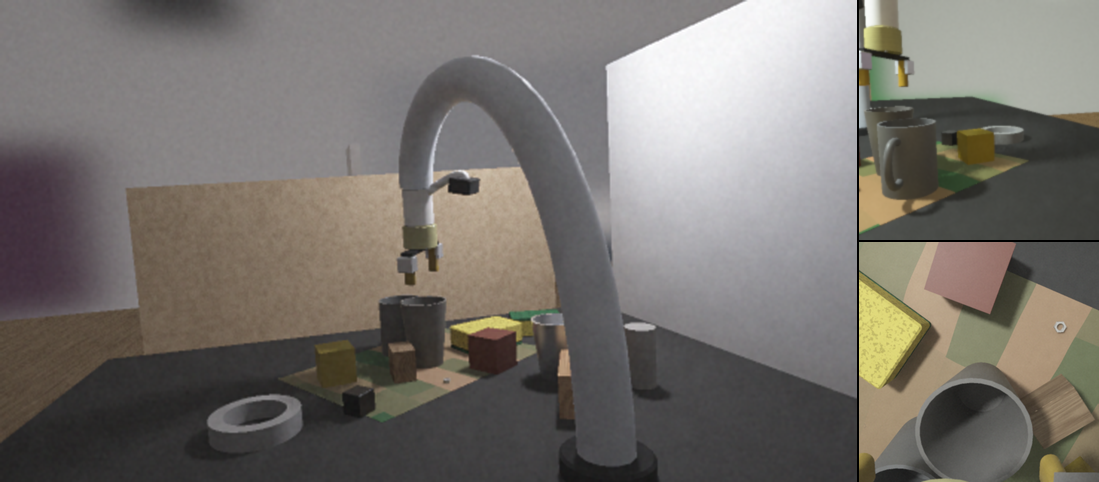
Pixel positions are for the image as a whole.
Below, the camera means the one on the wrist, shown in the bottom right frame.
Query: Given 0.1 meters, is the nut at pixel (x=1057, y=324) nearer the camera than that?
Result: no
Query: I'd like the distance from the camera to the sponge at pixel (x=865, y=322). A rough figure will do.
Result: It's roughly 24 centimeters from the lens.
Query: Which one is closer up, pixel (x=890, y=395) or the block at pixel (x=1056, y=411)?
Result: That's the block at pixel (x=1056, y=411).
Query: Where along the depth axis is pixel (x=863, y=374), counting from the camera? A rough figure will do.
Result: 25 centimeters.
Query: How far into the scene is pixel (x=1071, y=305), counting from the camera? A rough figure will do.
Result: 26 centimeters, roughly.
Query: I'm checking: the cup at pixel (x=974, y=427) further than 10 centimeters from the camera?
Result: yes
